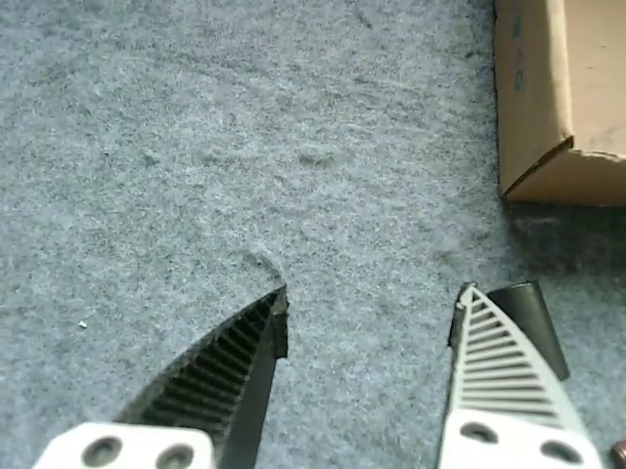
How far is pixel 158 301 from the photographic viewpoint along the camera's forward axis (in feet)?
0.573

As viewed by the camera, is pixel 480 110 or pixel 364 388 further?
pixel 480 110

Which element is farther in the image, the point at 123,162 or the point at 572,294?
the point at 123,162

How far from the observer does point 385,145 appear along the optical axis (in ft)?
0.615

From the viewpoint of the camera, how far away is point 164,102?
198mm

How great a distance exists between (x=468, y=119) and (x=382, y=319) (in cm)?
9.2

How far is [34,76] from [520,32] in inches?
8.27

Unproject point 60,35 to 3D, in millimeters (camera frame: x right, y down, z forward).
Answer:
(-121, -95, 211)

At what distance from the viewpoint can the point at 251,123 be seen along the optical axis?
0.193 m

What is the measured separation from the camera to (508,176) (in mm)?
173

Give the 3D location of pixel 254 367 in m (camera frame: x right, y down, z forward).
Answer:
(-0.013, 0.031, 0.102)

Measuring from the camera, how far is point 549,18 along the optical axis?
14.0cm

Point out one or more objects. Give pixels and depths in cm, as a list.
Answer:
- sleeve [534,312]: 15.3 cm

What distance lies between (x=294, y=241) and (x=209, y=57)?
9.7 cm

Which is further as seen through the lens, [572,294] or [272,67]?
[272,67]

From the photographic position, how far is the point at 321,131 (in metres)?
0.191

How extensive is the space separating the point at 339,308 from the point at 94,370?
0.097 meters

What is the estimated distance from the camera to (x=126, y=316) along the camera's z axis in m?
0.174
